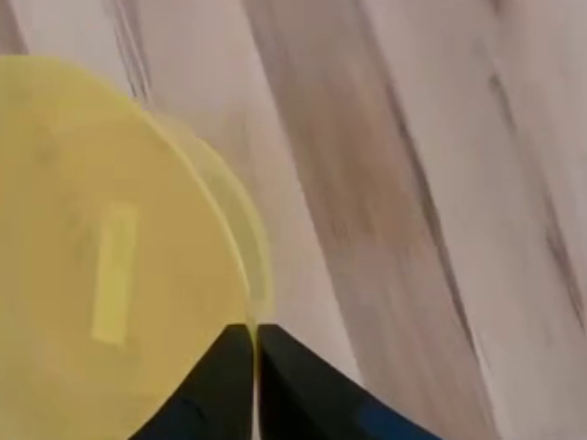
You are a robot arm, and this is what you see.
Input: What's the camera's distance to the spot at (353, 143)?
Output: 0.211 m
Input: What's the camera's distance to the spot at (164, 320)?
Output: 0.139 m
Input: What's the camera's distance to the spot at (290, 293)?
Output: 0.220 m
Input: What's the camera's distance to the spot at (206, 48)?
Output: 0.210 m
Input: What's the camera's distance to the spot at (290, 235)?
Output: 0.217 m
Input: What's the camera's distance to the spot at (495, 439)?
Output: 0.222 m
